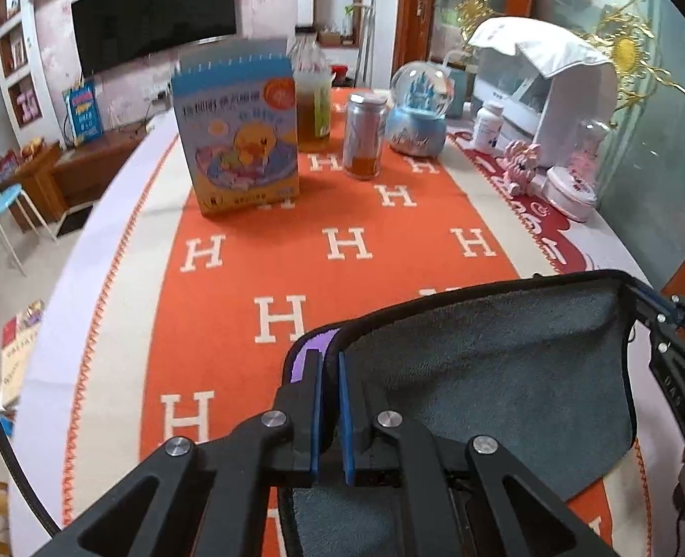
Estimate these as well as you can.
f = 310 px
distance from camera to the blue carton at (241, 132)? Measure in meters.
0.276 m

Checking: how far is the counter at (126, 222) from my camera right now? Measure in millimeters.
325 mm

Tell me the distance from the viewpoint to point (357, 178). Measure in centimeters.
40.1 cm

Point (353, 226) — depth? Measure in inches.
13.3 in

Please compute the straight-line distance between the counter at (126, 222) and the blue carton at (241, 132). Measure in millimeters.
201 mm

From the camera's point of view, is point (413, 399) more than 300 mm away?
nope

